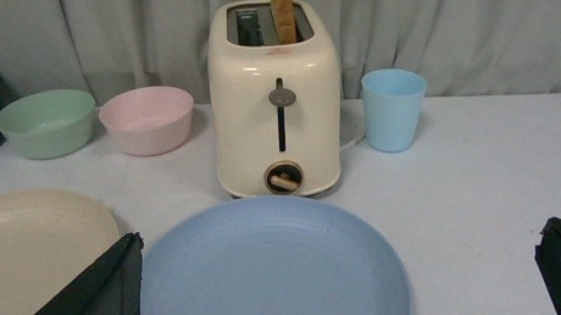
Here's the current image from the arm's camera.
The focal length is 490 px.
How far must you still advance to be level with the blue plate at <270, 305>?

19.7 cm

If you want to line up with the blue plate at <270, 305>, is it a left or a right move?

left

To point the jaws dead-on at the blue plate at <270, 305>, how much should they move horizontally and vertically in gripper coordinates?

left: 1.8 cm, then down: 25.9 cm

